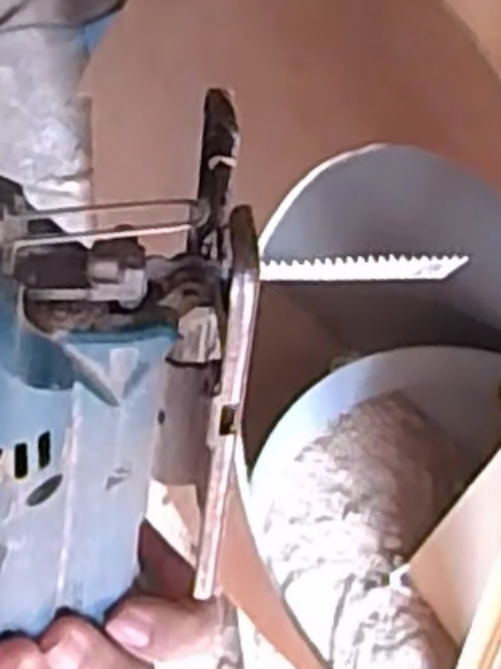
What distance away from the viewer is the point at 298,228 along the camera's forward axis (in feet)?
4.184

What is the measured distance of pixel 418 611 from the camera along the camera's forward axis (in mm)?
1213

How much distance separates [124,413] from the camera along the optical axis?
0.283 meters

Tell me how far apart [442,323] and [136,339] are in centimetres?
94.3

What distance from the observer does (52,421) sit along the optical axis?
25.7 centimetres

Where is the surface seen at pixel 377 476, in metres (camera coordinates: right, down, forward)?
(0.157, 0.170, 1.282)

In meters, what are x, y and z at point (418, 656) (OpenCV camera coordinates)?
(0.189, 0.354, 1.199)

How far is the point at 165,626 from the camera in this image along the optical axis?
36.6cm

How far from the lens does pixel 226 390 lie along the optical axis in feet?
0.822

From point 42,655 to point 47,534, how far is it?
0.061 m

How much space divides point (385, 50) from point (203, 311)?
655 millimetres

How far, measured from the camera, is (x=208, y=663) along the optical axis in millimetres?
1215

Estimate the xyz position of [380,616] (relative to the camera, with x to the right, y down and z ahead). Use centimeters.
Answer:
(15.0, 31.5, 121.8)

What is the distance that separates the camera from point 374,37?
2.955ft

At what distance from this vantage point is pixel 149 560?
0.395 metres
